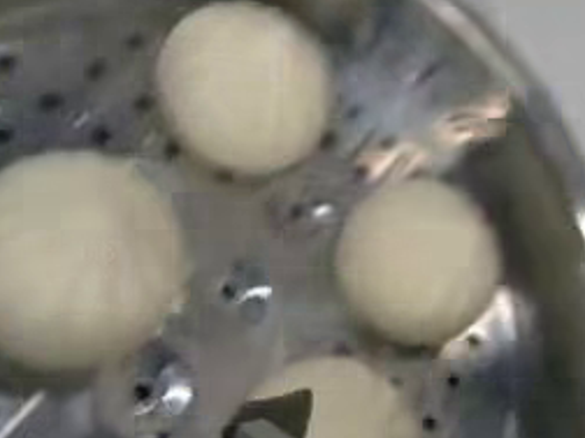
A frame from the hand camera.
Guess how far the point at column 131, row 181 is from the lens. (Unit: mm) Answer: 285 mm
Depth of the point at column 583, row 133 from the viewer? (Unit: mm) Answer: 565 mm
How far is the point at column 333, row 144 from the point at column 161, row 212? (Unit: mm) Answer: 114 mm
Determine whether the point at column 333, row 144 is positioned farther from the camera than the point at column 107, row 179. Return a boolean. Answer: true
